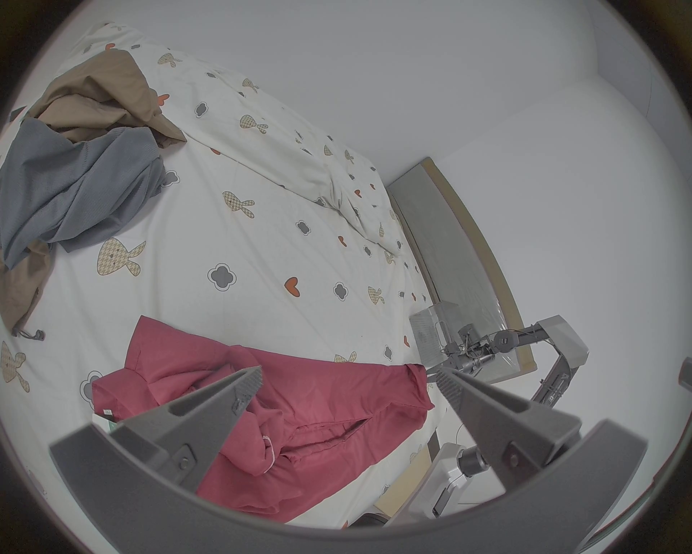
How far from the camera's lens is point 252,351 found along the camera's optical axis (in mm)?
256

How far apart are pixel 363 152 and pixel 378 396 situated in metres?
1.234

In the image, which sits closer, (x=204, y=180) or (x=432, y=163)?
(x=204, y=180)

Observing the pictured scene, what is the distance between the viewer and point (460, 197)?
1110 mm

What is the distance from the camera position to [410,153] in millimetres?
1112

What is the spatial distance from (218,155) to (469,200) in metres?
1.372

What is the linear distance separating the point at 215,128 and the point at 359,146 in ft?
2.833

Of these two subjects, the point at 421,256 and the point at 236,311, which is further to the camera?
the point at 421,256

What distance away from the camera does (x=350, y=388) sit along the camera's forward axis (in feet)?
1.130

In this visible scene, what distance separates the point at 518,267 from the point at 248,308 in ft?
4.287

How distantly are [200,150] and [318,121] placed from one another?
0.686 m

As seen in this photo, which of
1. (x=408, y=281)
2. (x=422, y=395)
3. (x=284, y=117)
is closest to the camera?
(x=422, y=395)

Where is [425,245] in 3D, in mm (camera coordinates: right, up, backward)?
(506, 208, -1126)

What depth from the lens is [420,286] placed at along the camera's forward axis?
0.967 m

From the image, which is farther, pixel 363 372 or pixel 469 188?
pixel 469 188

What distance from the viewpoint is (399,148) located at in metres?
1.052

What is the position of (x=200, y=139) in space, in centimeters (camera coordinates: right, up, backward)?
(-36.7, 35.0, -32.6)

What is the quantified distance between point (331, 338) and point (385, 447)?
0.277 m

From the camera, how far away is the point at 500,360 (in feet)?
2.433

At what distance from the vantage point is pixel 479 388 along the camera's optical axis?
0.061m

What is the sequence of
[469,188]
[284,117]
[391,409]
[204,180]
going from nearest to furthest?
[204,180], [391,409], [284,117], [469,188]

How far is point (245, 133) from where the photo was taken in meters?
0.383

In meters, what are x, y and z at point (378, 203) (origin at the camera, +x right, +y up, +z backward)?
(0.152, 0.350, -0.838)
